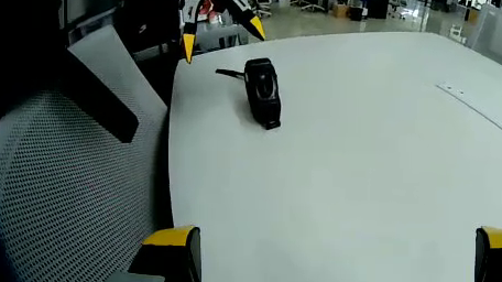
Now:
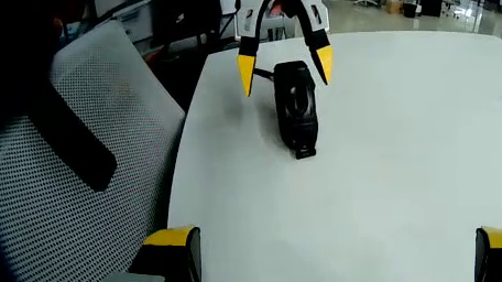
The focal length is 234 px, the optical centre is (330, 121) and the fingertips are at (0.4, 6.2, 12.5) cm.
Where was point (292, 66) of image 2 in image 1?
[257, 62]
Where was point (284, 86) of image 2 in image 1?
[255, 74]
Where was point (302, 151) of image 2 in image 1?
[271, 123]
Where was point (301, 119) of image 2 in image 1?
[267, 100]
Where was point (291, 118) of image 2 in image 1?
[260, 99]
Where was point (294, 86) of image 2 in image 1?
[263, 74]
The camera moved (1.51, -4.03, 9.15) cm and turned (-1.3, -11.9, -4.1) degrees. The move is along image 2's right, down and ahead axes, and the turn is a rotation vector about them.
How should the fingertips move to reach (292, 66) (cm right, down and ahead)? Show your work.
Same point in image 1: (257, 62)
Lens distortion: too large to triangulate
Estimated depth: about 26.6 cm
Right of the camera: about -4.5 cm
Down from the camera: about -6.4 cm
Offset = (right, down, depth) - fingertips = (-4.5, -6.4, 26.6) - (0.4, 6.2, 12.5) = (-4.9, -12.6, 14.1) cm
Is that point where the fingertips would close? no
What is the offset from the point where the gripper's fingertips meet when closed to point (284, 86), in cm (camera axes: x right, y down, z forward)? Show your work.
Same point in image 1: (255, 74)
Lens distortion: too large to triangulate
Estimated depth: about 25.5 cm
Right of the camera: about -5.2 cm
Down from the camera: about -3.9 cm
Offset = (right, down, depth) - fingertips = (-5.2, -3.9, 25.5) - (0.4, 6.2, 12.5) = (-5.6, -10.1, 13.0) cm
Is that point where the fingertips would close? no
